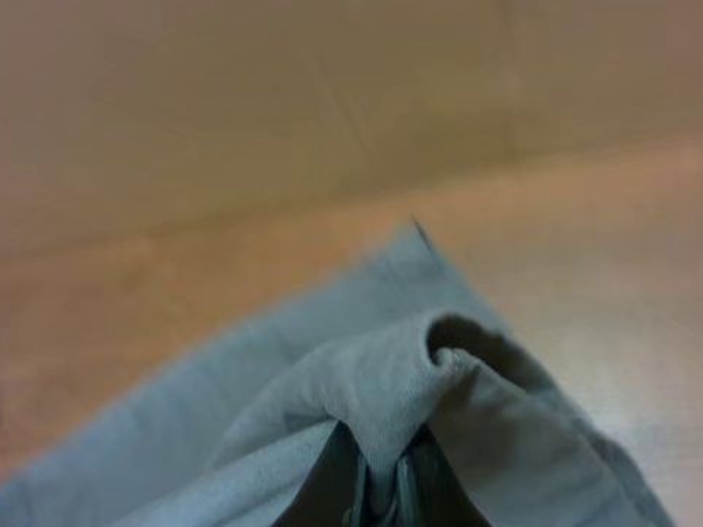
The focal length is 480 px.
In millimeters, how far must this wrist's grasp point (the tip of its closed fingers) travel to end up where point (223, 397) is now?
389

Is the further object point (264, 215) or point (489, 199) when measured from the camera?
point (264, 215)

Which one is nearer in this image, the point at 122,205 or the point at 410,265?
the point at 410,265

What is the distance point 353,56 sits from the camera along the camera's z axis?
1.185ft

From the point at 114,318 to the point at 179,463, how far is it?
0.203m

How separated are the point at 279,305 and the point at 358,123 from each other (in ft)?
0.634

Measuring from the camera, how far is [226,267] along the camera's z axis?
0.533 m

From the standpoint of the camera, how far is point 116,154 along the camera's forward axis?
469mm

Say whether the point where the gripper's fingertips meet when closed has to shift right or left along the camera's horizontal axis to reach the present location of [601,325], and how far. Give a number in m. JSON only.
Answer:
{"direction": "right", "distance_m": 0.192}

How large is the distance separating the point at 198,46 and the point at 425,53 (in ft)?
0.559

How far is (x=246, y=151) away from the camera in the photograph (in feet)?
1.509

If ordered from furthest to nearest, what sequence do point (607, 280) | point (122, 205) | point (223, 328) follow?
point (122, 205) → point (223, 328) → point (607, 280)

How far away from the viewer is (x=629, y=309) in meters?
0.361

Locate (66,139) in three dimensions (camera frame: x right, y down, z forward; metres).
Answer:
(-0.263, -0.115, 0.454)

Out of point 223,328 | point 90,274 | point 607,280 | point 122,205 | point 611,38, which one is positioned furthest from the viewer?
point 90,274

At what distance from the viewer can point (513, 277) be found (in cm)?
40.9

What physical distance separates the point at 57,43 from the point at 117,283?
293mm

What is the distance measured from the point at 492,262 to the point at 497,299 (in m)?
0.037

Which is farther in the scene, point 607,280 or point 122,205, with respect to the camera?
point 122,205

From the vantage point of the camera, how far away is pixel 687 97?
37.8cm

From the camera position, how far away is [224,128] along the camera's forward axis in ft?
1.422

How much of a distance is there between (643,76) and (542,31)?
101 mm

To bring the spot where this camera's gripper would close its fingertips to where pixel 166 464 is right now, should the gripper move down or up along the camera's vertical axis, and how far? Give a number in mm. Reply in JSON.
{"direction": "down", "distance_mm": 148}

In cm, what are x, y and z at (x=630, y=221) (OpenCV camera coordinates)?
(24.2, -3.6, 39.5)

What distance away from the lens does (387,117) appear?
41.5 cm

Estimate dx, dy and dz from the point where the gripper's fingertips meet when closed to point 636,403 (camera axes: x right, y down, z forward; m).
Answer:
(0.199, 0.066, 0.233)

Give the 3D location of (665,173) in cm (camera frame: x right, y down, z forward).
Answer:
(28.1, -8.1, 40.5)
